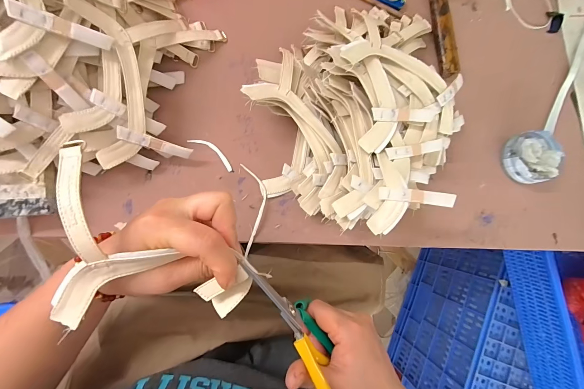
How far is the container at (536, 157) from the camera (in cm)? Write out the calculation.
Edges: (501, 156), (564, 156)
Physical size ~ 8.7 cm
Size in the image = 564 - 501 = 63 px
Focal length ~ 280 px
Depth = focal length * physical size / size in the image = 280 * 8.7 / 63 = 38.7 cm
